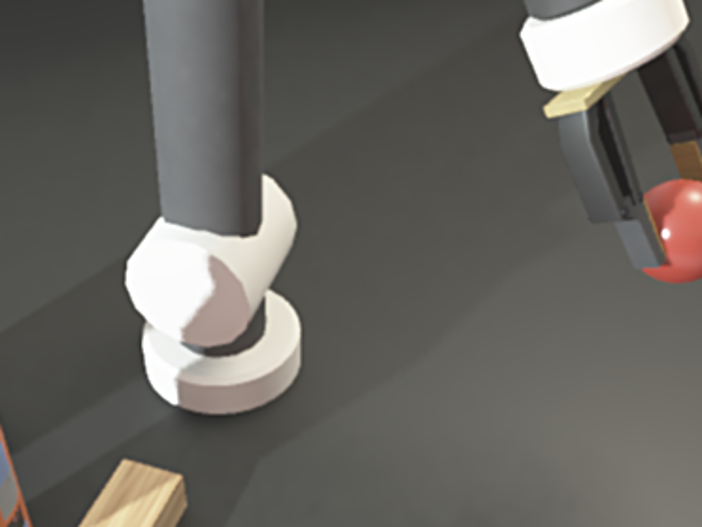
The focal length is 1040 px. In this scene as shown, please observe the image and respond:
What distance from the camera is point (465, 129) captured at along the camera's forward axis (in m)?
1.025

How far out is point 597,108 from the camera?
534mm

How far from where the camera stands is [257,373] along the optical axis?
2.312 feet

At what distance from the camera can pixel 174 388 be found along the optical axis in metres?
0.710

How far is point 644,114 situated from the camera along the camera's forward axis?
3.443ft

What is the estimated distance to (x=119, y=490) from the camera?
2.050 feet

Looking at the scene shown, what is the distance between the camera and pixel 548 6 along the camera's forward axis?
53.2 centimetres

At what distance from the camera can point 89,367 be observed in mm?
754

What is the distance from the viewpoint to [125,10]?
1231 millimetres
